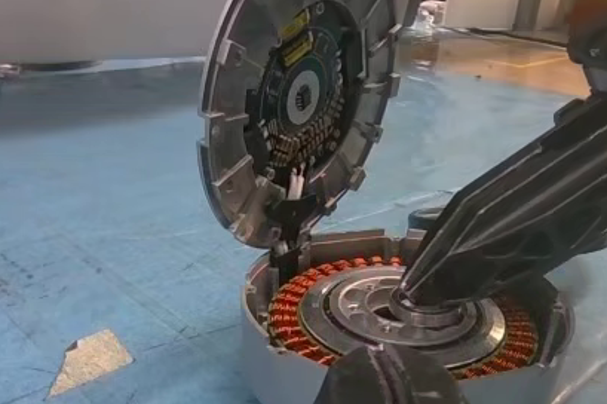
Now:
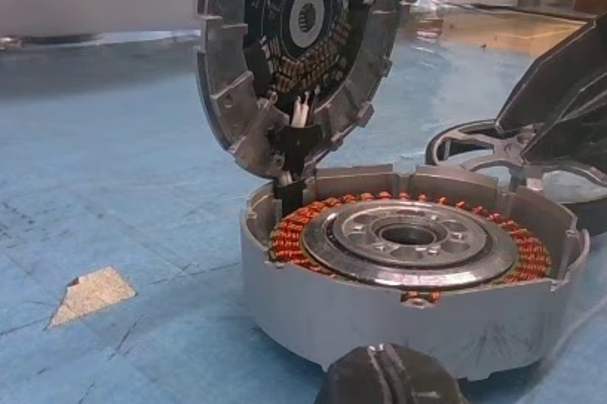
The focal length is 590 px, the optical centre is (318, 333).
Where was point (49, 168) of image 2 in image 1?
[48, 215]
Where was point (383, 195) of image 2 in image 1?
[376, 260]
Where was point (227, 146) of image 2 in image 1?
[227, 225]
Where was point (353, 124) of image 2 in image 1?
[346, 188]
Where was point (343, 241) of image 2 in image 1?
[340, 318]
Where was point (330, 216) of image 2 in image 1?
[325, 287]
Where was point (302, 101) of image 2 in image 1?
[297, 173]
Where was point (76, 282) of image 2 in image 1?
[75, 347]
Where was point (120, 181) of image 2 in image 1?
[118, 231]
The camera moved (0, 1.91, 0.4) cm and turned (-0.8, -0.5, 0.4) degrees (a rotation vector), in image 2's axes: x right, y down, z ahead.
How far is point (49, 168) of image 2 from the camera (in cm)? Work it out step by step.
In image 1: (48, 215)
Lens distortion: small
Without the rotation = (48, 215) rotated by (0.8, 0.5, -0.4) degrees = (53, 209)
Parallax in y = 209 - 168 = 41 px
Pixels from centre = 209 - 333 = -124 px
Depth = (focal length × move down - pixels from centre × move ahead) / parallax = (590 × 1.91 - (-124) × 0.4) / 41 = (1126.9 - (-49.6)) / 41 = 1176.5 / 41 = 28.7 cm
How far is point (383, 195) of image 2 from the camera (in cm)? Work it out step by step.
In image 1: (376, 260)
Lens distortion: small
Without the rotation = (376, 260) rotated by (0.8, 0.5, -0.4) degrees = (381, 251)
Parallax in y = 251 - 195 = 56 px
Pixels from centre = 251 - 333 = -82 px
Depth = (focal length × move down - pixels from centre × move ahead) / parallax = (590 × 1.91 - (-82) × 0.4) / 56 = (1126.9 - (-32.8)) / 56 = 1159.7 / 56 = 20.7 cm
